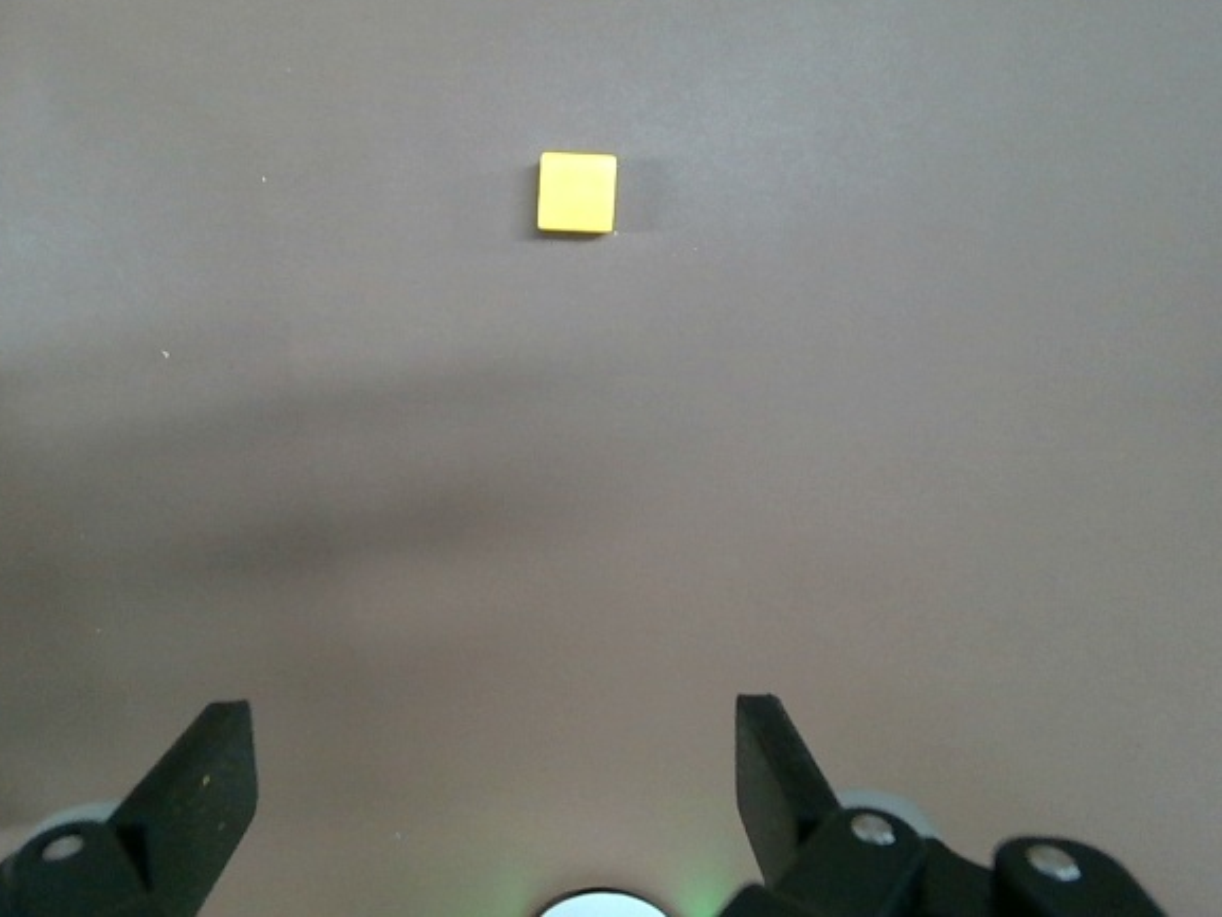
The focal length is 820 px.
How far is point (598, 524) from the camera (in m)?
0.638
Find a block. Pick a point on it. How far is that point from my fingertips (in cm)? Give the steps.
Where the fingertips would meet: at (495, 710), depth ≈ 16.4 cm
Block: at (574, 195), depth ≈ 54.4 cm
Forward = object depth − fingertip depth = 54.4 − 16.4 = 38.0 cm
Right of the fingertips ≈ 2.8 cm
Down from the fingertips ≈ -20.3 cm
Total distance = √(forward² + right² + down²) = √(38.0² + 2.8² + (-20.3)²) = 43.2 cm
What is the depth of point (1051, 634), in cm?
64.9
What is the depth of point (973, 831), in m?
0.687
